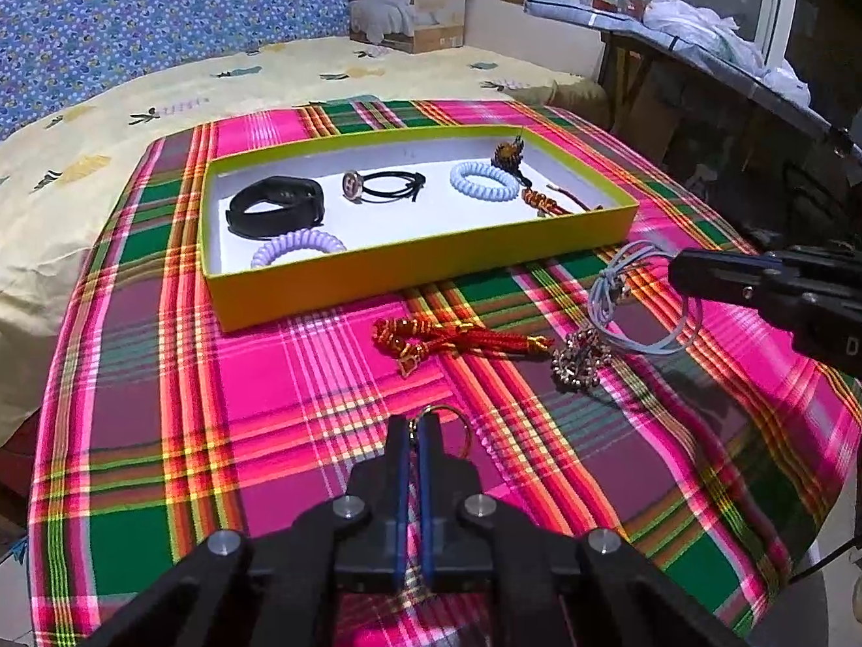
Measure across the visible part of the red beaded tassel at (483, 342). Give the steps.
Physical span: about 8.3 cm
Endpoints: (379, 348), (552, 339)
Span in the image = sqrt((552 - 379)^2 + (348 - 339)^2) = 173 px
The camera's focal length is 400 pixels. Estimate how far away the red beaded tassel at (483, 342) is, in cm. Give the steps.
Depth = focal length * physical span / span in the image = 400 * 8.3 / 173 = 19.2 cm
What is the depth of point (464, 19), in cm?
129.2
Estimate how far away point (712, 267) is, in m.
0.12
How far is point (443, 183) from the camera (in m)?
0.30
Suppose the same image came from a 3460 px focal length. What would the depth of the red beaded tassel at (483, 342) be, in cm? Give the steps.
Depth = focal length * physical span / span in the image = 3460 * 8.3 / 173 = 166.0 cm
